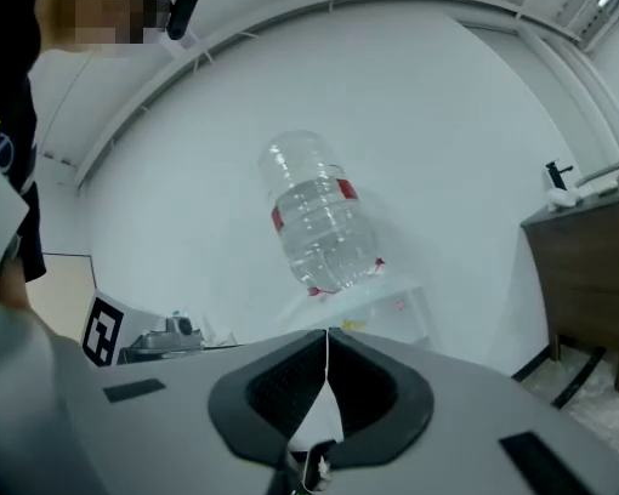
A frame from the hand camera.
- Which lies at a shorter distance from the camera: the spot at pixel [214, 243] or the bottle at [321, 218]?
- Between the spot at pixel [214, 243] and the bottle at [321, 218], the one closer to the camera is the bottle at [321, 218].
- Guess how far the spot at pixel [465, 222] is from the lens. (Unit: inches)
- The range from the camera to the spot at pixel [465, 222] is 21.5 inches.
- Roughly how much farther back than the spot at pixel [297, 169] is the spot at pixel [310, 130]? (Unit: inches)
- In this image, the spot at pixel [310, 130] is behind the spot at pixel [297, 169] by roughly 11.0 inches.
